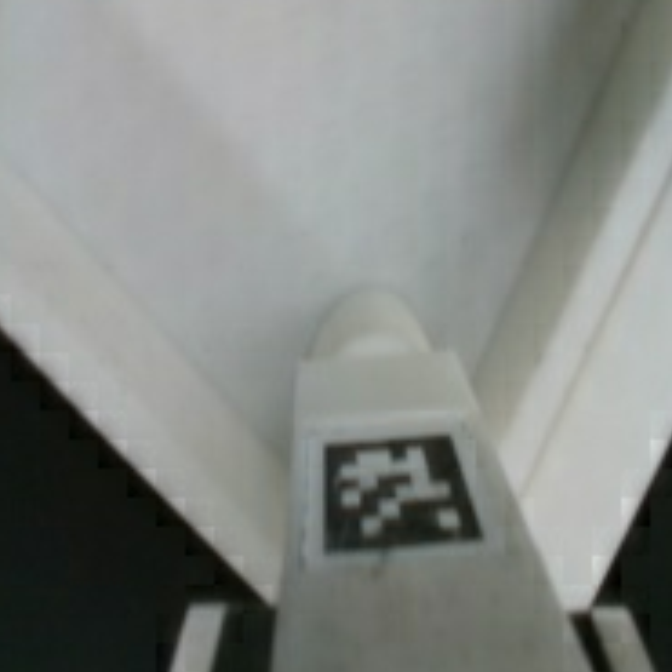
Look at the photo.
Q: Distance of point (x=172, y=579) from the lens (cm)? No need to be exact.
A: 15 cm.
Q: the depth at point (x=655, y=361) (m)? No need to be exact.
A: 0.11 m.
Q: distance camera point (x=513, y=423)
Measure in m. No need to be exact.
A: 0.11 m.
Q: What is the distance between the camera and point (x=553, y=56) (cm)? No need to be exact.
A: 13 cm.
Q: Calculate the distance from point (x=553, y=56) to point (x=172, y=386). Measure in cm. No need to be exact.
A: 10 cm.
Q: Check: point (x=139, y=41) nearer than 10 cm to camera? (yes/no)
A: No.
